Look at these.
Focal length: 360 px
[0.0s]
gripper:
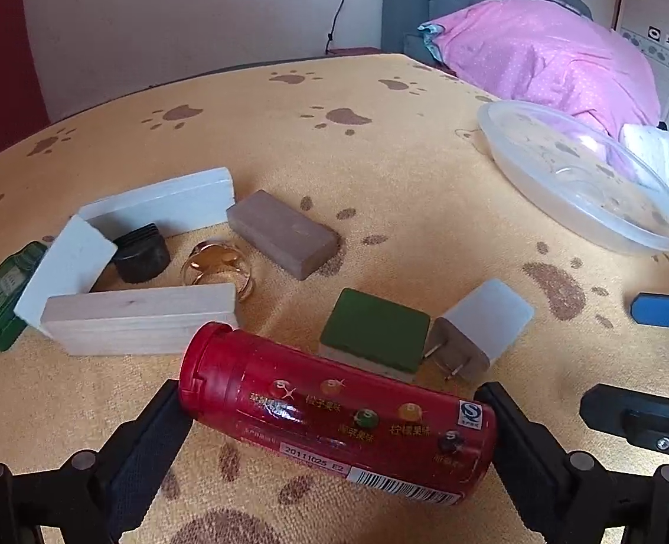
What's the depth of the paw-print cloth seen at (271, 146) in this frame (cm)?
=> 27.0 cm
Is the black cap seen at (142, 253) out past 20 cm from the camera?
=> No
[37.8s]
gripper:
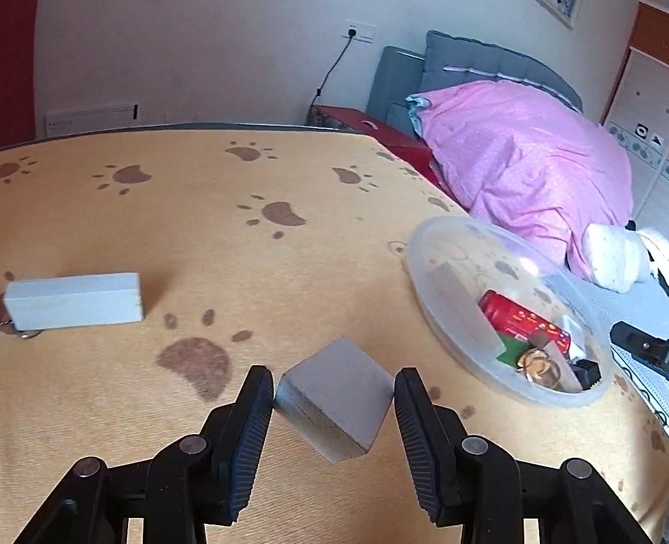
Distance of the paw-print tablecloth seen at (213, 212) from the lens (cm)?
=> 31.0 cm
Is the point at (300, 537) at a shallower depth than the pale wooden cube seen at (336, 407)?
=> No
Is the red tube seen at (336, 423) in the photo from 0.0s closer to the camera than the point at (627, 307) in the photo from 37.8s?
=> Yes
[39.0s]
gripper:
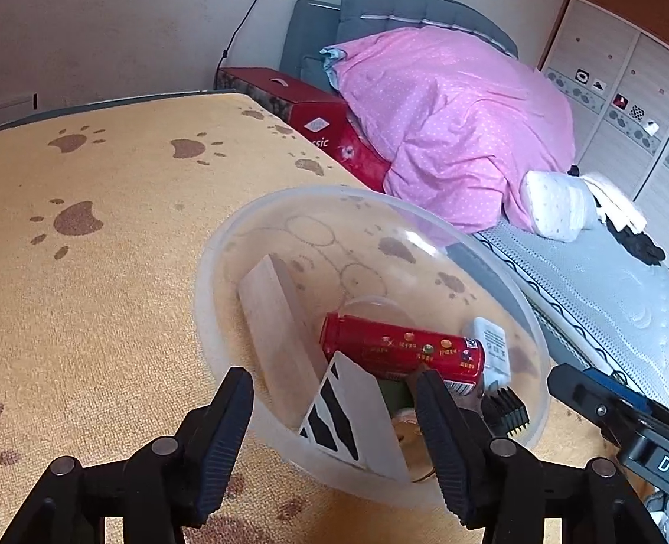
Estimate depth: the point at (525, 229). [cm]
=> 115.5 cm
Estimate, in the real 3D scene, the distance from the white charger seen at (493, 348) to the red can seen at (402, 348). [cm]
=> 7.8 cm
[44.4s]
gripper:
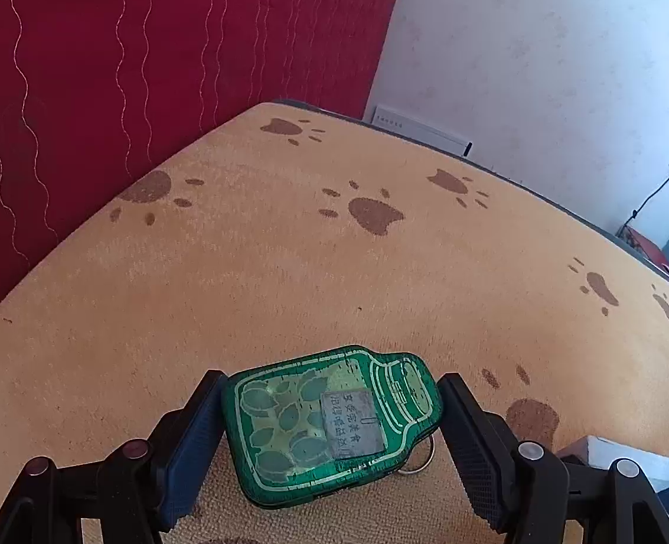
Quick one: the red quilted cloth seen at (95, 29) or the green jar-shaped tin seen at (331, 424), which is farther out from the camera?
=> The red quilted cloth
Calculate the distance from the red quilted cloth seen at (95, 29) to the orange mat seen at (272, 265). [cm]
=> 17.4 cm
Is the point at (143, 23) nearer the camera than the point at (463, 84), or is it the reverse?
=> The point at (143, 23)
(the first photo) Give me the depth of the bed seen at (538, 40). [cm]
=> 97.4 cm
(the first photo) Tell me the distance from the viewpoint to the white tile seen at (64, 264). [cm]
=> 13.8 cm
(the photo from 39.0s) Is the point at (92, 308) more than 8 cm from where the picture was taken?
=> Yes
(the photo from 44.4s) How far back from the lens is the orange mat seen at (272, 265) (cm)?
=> 19.2 cm
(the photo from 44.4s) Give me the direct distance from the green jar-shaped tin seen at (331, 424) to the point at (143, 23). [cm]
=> 24.6 cm
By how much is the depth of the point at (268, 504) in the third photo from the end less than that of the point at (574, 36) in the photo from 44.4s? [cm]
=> 77.1 cm
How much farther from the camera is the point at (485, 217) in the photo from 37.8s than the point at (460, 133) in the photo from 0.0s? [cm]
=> 89.8 cm
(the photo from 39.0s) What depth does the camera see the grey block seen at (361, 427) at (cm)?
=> 13.1 cm
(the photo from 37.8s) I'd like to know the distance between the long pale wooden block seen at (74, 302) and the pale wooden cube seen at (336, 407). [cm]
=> 16.6 cm
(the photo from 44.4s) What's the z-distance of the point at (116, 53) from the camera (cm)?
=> 16.0 cm
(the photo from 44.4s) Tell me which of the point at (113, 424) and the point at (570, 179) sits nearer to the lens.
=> The point at (113, 424)
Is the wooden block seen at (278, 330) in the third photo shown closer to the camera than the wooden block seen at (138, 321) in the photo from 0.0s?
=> No
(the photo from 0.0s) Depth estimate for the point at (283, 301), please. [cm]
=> 16.9 cm
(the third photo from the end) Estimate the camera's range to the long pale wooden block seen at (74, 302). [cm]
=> 17.0 cm
